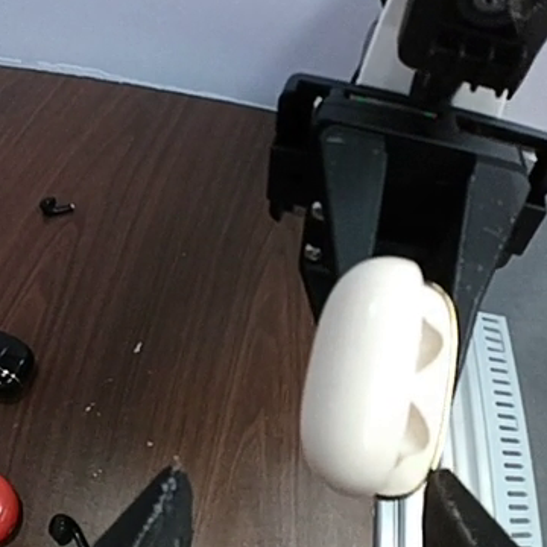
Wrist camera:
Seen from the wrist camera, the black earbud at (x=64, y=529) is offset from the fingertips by 14.3 centimeters left.
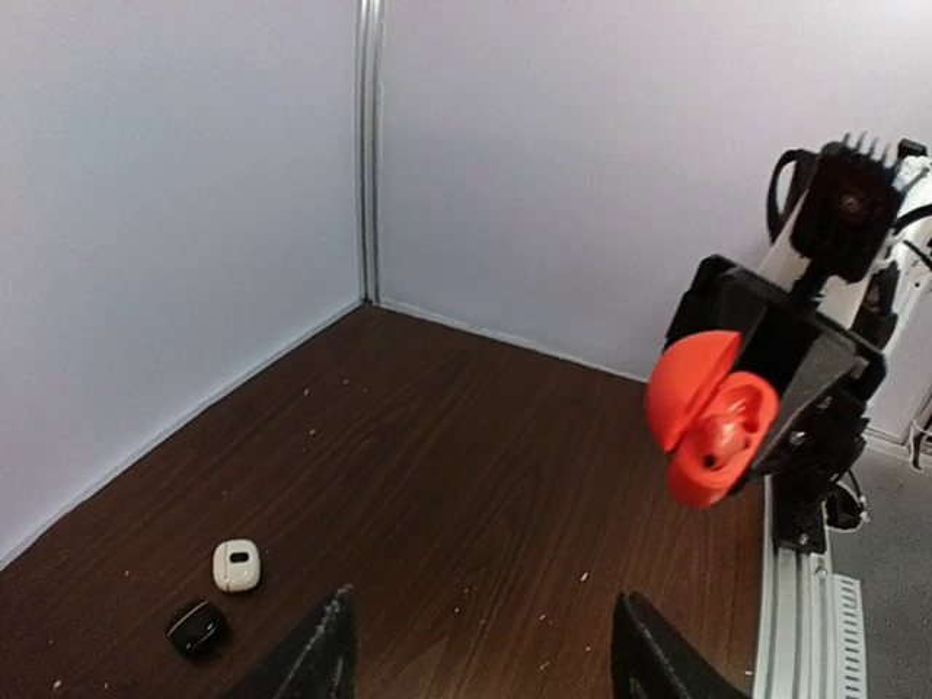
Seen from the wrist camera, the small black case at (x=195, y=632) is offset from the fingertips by 23.8 centimeters left.
